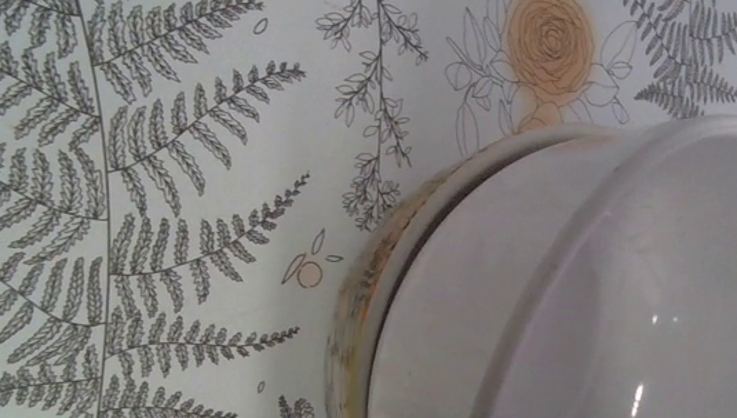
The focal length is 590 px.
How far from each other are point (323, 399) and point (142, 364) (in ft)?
0.164

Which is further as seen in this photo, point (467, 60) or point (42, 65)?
point (467, 60)

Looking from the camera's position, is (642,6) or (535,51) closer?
(535,51)

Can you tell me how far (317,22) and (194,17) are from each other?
0.033 metres

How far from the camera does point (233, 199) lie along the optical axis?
0.159 metres

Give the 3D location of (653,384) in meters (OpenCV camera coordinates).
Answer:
(0.077, 0.047, 0.150)

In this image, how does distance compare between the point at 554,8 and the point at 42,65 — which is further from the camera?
the point at 554,8

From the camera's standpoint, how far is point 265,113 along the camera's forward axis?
0.163 m

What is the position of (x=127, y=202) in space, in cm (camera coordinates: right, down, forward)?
(-5.8, -0.1, 14.9)

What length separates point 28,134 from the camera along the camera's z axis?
140mm

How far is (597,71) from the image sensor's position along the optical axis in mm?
215

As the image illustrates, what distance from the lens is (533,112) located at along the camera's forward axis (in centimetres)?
20.3

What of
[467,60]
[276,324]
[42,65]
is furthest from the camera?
[467,60]

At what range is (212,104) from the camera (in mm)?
158

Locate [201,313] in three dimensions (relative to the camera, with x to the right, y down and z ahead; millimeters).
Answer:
(-43, 27, 155)

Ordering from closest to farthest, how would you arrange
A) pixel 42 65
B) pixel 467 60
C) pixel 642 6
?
pixel 42 65 < pixel 467 60 < pixel 642 6

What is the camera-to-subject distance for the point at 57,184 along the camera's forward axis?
0.467ft

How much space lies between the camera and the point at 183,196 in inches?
6.07

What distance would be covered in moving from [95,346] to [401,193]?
92 millimetres

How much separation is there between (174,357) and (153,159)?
1.97 inches

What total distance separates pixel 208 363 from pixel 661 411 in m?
0.121

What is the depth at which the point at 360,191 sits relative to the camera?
175 millimetres

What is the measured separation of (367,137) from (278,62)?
0.032m
